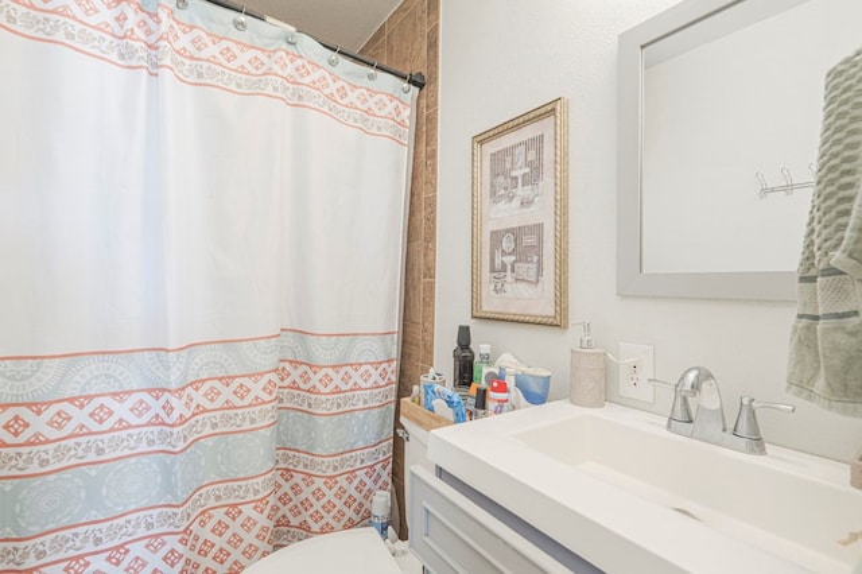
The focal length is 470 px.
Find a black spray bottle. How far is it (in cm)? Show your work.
Position in the image: (463, 359)
Edges: (462, 388), (463, 325)
Size in pixels = sqrt((463 - 462)^2 + (388 - 325)^2) = 63 px
Real size: about 16.5 cm
Distance from the camera = focal length * real size / size in pixels = 470 * 16.5 / 63 = 123.1 cm
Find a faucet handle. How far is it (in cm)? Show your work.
Position in the image: (750, 417)
Edges: (733, 429), (791, 404)
Size in pixels = sqrt((791 - 733)^2 + (429 - 404)^2) = 63 px
Real size: about 9.6 cm
Distance from the camera = focal length * real size / size in pixels = 470 * 9.6 / 63 = 71.6 cm
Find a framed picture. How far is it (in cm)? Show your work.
Position in the image: (521, 220)
Edges: (519, 320), (527, 112)
Size in pixels = sqrt((527 - 519)^2 + (320 - 112)^2) = 208 px
Real size: about 49.9 cm
Distance from the camera = focal length * real size / size in pixels = 470 * 49.9 / 208 = 112.8 cm
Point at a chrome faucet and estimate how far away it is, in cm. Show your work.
Position in the image: (715, 414)
Edges: (649, 380), (765, 445)
Size in pixels = sqrt((765 - 649)^2 + (445 - 380)^2) = 133 px
Real size: about 21.4 cm
Distance from the camera = focal length * real size / size in pixels = 470 * 21.4 / 133 = 75.6 cm
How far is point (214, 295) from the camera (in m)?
1.15
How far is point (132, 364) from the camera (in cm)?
104.2
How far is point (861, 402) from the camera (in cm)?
44.3
